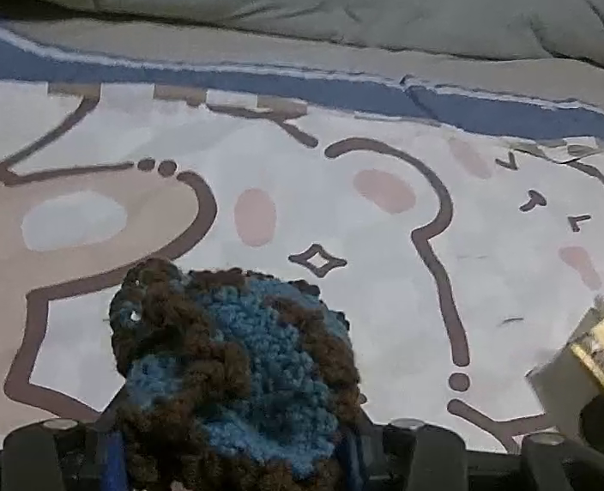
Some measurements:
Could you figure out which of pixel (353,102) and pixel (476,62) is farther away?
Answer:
pixel (476,62)
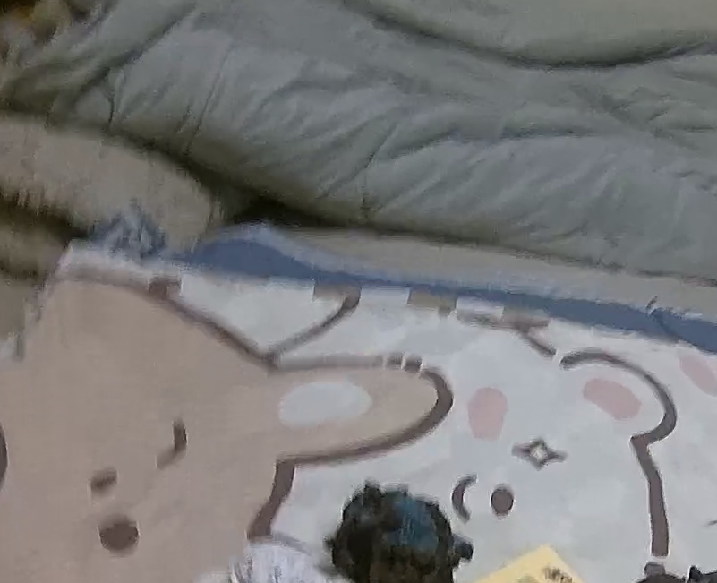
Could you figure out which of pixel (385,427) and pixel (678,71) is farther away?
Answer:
pixel (678,71)
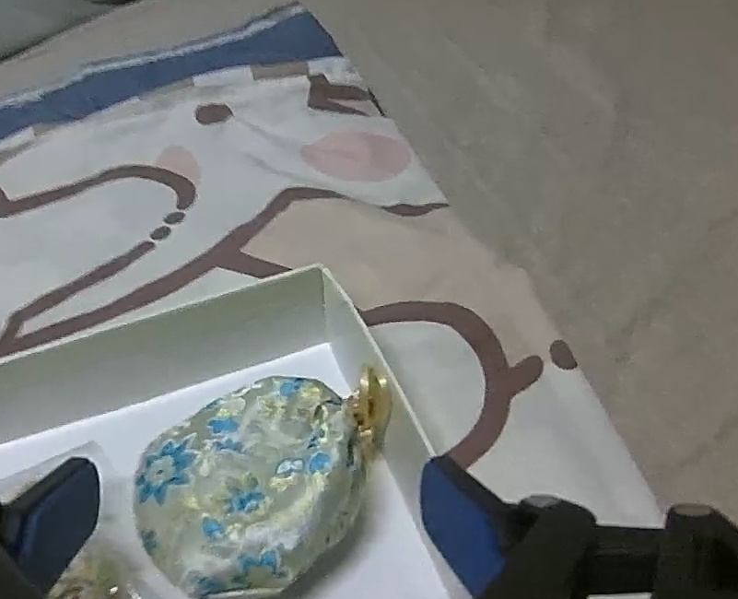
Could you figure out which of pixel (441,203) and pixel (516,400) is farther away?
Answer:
pixel (441,203)
